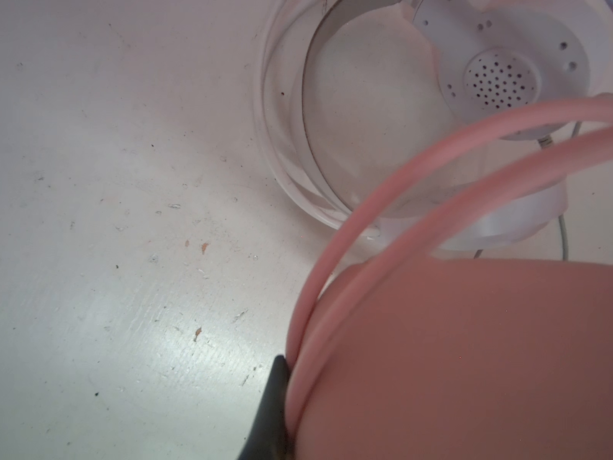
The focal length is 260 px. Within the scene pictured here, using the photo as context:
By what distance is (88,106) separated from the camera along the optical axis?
0.157 m

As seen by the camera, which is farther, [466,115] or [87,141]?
[466,115]

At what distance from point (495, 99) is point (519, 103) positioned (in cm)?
1.6

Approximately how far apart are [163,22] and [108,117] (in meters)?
0.070

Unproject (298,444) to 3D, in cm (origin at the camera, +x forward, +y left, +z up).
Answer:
(6.1, 0.2, -4.7)

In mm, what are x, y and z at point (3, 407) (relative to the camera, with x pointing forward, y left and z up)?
(162, 203, -111)

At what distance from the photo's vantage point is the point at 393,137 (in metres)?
0.233

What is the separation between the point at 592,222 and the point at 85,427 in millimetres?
554

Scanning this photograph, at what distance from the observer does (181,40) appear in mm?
170

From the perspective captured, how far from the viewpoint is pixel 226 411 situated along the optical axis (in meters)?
0.213

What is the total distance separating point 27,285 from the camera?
0.158 meters

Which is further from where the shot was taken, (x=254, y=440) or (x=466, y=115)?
(x=466, y=115)

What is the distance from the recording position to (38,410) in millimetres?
168

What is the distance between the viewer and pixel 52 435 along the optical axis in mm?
173

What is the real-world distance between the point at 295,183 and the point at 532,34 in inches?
6.72

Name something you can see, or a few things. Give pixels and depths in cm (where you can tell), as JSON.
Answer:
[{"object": "pink headset", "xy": [479, 358]}, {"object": "white headset", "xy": [499, 76], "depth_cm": 19.2}]

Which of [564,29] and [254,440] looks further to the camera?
[564,29]

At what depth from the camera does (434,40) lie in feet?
0.685
